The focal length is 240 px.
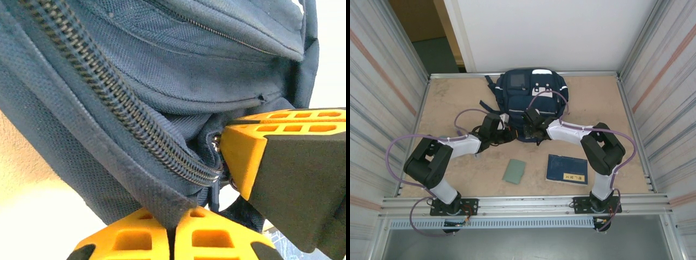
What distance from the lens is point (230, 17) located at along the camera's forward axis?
0.361 ft

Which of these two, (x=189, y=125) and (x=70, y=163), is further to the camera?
(x=189, y=125)

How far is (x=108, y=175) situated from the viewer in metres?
0.076

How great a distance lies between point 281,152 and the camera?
0.102 m

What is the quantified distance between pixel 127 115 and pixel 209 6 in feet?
0.216

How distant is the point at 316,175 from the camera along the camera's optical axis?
0.096 metres

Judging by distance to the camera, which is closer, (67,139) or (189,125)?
(67,139)

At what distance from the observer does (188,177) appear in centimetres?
8.4

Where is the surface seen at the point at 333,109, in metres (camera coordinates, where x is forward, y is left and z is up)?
(0.127, -0.086, 0.011)

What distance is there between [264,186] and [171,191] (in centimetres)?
6.0

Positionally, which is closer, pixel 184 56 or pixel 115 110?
pixel 115 110

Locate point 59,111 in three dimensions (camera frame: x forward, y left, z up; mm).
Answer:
(61, 29, 5)

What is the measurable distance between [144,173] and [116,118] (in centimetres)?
1.7

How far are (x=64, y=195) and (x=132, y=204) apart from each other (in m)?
0.053

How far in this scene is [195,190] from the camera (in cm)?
9.2

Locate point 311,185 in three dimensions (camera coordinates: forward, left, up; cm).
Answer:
(9.8, -5.7, -2.3)

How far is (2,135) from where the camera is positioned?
10.2 centimetres

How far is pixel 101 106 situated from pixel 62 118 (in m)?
0.011

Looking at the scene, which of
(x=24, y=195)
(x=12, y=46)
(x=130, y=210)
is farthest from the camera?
(x=24, y=195)

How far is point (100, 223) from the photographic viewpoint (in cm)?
12.8

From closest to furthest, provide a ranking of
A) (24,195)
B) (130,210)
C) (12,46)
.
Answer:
(12,46), (130,210), (24,195)

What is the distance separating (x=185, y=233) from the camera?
6.9 cm

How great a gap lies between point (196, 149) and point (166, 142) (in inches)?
1.86
